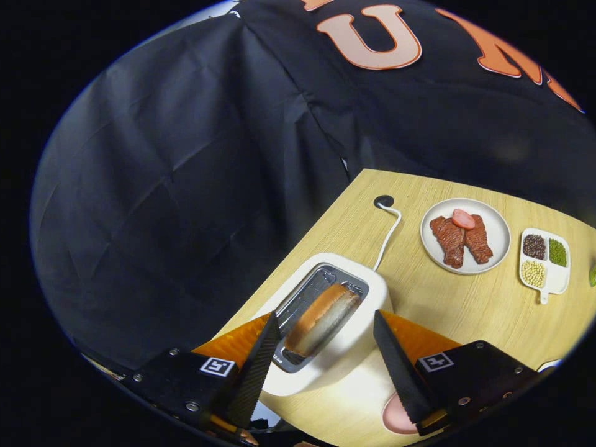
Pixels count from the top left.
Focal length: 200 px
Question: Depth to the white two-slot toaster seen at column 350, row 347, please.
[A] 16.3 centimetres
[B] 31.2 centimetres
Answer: [A] 16.3 centimetres

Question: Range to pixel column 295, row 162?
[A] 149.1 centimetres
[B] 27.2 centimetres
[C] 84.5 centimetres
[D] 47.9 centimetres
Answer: [C] 84.5 centimetres

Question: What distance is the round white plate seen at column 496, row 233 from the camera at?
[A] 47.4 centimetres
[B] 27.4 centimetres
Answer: [B] 27.4 centimetres

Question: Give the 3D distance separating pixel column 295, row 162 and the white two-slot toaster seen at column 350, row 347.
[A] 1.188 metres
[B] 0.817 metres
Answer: [B] 0.817 metres

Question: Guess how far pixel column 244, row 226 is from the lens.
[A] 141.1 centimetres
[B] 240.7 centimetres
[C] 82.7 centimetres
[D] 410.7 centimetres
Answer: [C] 82.7 centimetres

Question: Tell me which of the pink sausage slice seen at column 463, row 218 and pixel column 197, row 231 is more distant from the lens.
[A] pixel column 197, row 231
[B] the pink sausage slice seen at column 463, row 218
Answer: [A] pixel column 197, row 231

